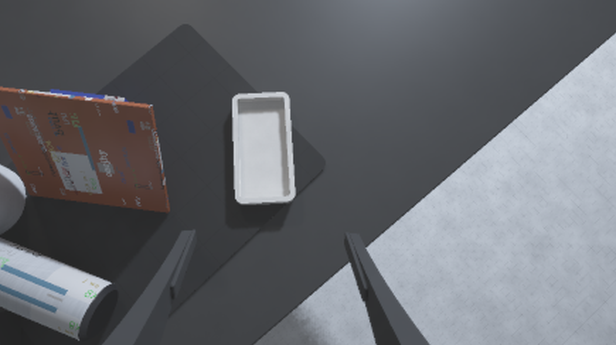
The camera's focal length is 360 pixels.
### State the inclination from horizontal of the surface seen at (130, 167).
52°

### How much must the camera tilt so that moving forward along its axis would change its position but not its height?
77°

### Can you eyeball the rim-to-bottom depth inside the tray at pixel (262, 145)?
0.9 cm

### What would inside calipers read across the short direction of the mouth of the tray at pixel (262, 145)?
5.1 cm

